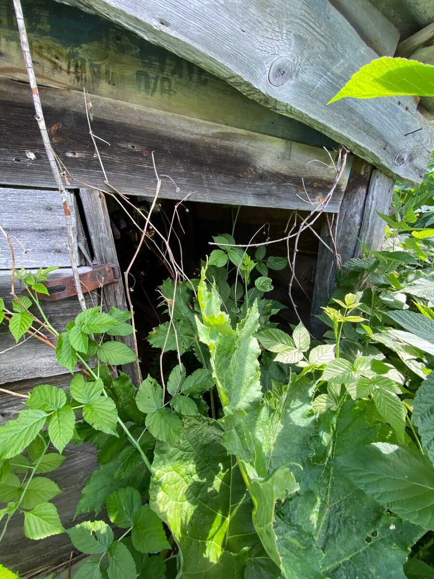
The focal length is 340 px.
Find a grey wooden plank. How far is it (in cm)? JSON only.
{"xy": [107, 255], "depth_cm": 102.1}
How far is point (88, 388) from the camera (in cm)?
79.9
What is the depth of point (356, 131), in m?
1.077
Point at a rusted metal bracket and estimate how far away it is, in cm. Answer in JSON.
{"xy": [85, 281], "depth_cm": 95.7}
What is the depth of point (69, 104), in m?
0.852
